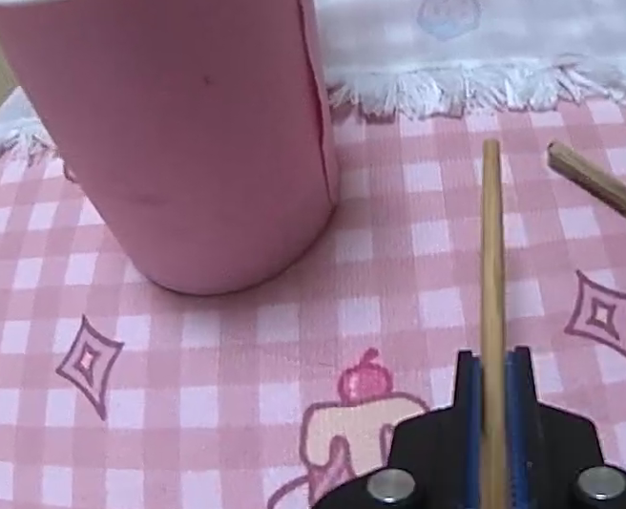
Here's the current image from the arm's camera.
* **camera-nearest of the pink checked tablecloth @ (177, 422) and the pink cup @ (169, 116):** the pink cup
* **the spot at pixel (142, 475) to the pink cup @ (169, 116) straight line:** 0.10 meters
* **viewer distance to the spot at pixel (390, 202):** 0.19 meters
* **the spot at pixel (151, 378) camera range:** 0.17 meters
* **the spot at pixel (144, 10) camera depth:** 0.10 meters
* **the spot at pixel (409, 469) camera range:** 0.09 meters
